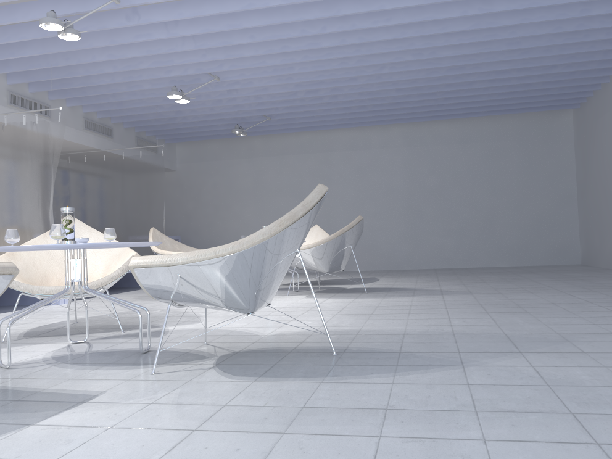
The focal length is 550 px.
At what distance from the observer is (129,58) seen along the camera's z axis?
590 centimetres

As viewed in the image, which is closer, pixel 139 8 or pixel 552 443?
pixel 552 443

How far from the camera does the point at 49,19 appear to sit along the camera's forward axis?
13.5ft

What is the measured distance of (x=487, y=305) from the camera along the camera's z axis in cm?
397

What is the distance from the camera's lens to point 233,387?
191cm

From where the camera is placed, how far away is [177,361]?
240 centimetres

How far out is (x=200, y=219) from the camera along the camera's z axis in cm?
1029

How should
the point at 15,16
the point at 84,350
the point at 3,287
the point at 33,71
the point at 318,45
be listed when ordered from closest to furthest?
the point at 3,287, the point at 84,350, the point at 15,16, the point at 318,45, the point at 33,71

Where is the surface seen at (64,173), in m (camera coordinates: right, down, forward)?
(-3.53, -0.83, 8.01)

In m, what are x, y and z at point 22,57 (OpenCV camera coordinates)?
(-2.99, -1.81, 5.78)

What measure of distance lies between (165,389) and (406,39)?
4.71 metres

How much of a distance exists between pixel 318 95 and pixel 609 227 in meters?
4.32

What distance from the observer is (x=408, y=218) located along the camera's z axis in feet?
31.0

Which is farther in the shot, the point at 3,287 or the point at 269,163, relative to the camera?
the point at 269,163

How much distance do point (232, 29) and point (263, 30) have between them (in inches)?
15.3

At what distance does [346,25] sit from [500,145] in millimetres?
5053

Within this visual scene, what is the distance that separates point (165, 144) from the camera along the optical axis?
9998mm

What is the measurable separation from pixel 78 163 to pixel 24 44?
9.14 feet

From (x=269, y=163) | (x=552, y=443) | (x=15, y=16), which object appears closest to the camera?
(x=552, y=443)

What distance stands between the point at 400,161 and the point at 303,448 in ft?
28.0

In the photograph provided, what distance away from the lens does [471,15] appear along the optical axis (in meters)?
4.81

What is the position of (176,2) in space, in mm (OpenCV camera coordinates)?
(-1098, -1931, 4648)

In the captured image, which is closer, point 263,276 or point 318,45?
point 263,276
